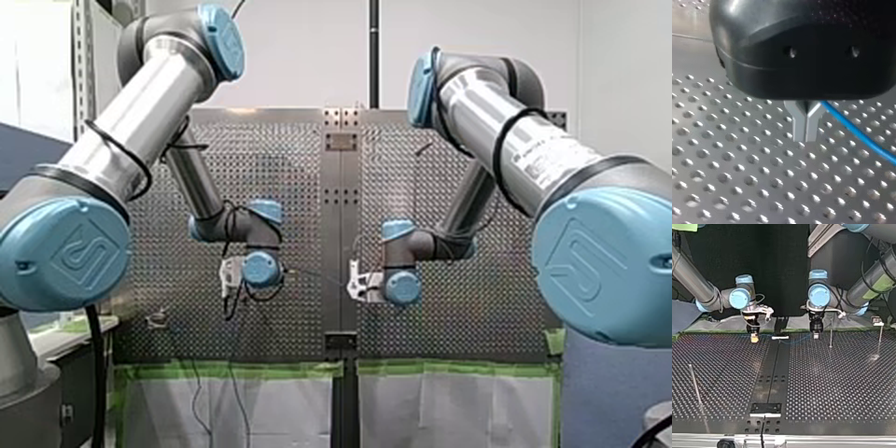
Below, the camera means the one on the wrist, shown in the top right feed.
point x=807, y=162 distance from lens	9.5in
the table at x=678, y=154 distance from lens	8.8in
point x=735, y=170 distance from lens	8.8in
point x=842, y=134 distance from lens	10.7in
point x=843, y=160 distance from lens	9.8in
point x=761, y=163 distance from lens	9.1in
